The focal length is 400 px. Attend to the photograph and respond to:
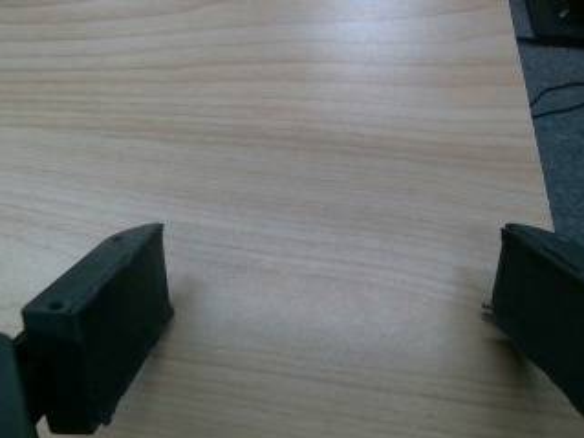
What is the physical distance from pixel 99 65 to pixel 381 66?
101 mm

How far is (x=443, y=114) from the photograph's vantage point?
0.129 m

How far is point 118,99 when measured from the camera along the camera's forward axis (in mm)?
135

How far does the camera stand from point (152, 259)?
0.079m

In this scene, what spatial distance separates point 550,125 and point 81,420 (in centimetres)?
105.6

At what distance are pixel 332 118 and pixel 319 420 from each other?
8.8cm

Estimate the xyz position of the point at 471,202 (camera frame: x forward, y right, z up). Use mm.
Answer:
(113, 51, 5)

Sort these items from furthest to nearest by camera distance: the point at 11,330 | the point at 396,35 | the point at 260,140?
the point at 396,35 → the point at 260,140 → the point at 11,330

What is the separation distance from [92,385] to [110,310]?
0.038ft

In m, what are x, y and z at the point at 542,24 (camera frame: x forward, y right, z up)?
(0.998, 0.640, 0.496)

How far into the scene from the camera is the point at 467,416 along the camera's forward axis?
0.087 metres

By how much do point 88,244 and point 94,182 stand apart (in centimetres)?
2.0

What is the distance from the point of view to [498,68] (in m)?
0.138

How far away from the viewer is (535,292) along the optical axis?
7.4 centimetres

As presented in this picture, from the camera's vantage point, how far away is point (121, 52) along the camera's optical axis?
14.6 cm

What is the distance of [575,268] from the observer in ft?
0.218

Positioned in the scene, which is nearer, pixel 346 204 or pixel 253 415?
pixel 253 415

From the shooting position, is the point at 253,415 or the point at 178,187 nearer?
the point at 253,415

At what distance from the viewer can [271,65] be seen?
142 mm

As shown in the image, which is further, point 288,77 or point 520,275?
point 288,77

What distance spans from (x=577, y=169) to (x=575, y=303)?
3.132ft

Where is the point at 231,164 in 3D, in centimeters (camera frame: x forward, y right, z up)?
(12.1, -1.8, 1.7)

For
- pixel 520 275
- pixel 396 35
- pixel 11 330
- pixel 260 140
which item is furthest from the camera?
pixel 396 35
